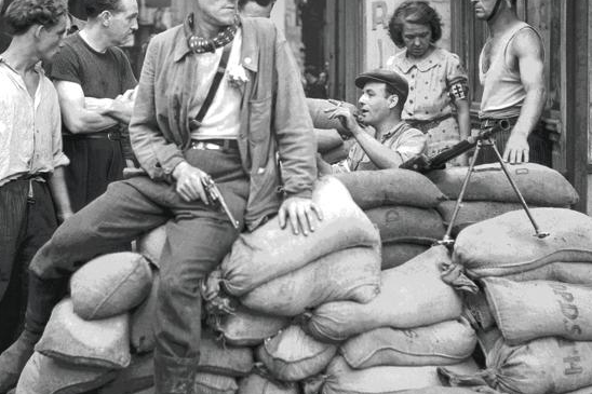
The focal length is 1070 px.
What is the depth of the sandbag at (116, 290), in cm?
392.4
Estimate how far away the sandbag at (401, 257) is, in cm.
459.4
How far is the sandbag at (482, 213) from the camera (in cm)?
473.0
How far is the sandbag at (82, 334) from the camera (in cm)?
390.6
